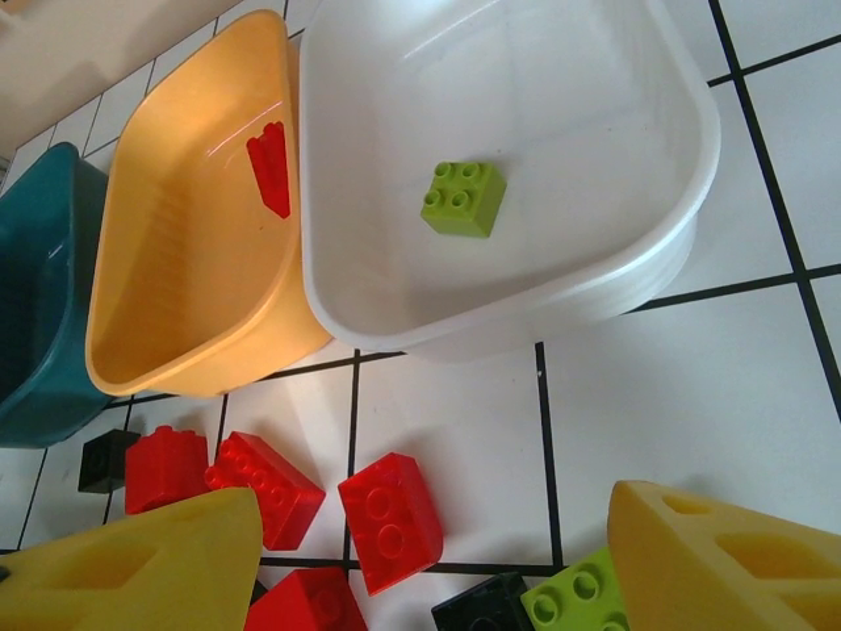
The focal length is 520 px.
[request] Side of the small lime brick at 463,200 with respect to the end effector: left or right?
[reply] Right
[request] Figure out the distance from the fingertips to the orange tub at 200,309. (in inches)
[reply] 12.1 in
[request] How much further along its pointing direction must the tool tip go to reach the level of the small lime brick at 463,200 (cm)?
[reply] 18.2 cm
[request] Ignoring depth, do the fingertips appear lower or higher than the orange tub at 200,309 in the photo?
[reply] Lower
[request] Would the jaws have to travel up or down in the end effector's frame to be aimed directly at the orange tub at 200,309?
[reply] Down
